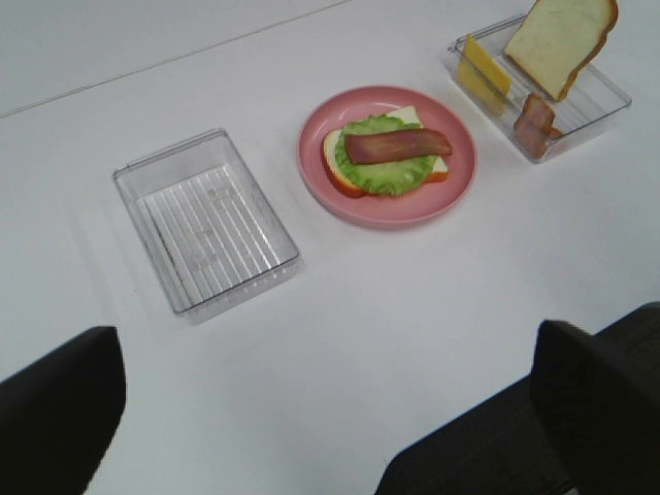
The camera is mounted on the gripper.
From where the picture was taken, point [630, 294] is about 54.1 cm away.
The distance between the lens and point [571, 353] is 10.4 cm.
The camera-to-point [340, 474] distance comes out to 44.7 cm.
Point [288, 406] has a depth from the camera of 47.5 cm.
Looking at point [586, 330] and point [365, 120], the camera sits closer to point [586, 330].
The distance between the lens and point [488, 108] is 65.5 cm.
